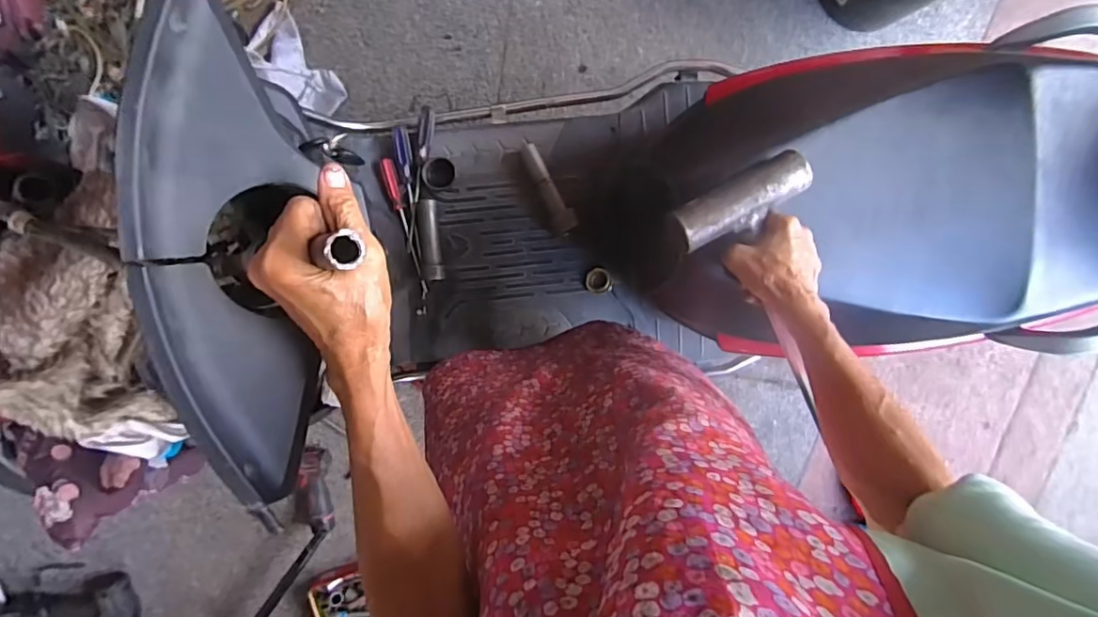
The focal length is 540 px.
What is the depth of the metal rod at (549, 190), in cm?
85.9
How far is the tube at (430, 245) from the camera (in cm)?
89.0
